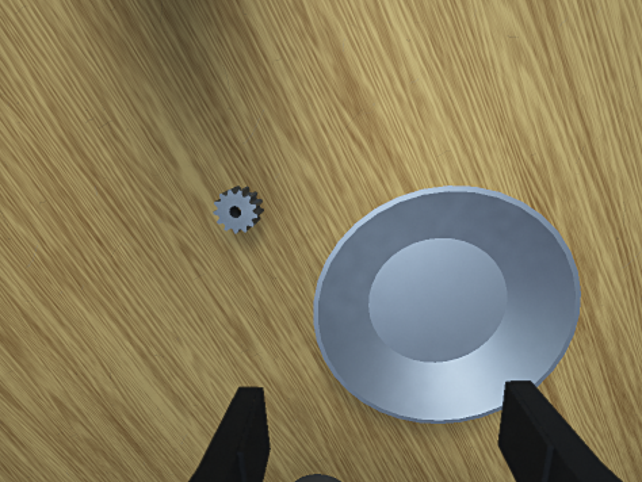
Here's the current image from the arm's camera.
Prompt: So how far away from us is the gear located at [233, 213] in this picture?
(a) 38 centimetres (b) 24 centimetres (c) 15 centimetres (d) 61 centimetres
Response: b

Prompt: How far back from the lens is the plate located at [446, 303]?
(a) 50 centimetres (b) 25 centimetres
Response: b

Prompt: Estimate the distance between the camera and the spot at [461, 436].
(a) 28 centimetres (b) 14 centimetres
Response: a

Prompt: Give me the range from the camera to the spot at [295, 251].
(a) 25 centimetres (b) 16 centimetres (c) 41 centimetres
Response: a

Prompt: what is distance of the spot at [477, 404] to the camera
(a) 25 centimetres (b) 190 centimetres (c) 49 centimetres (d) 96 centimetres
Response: a

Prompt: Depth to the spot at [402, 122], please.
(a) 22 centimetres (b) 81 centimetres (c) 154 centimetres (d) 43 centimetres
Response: a

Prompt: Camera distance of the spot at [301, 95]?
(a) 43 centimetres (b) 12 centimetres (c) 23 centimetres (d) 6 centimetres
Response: c

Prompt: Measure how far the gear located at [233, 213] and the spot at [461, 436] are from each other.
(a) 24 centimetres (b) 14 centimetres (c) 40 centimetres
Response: a

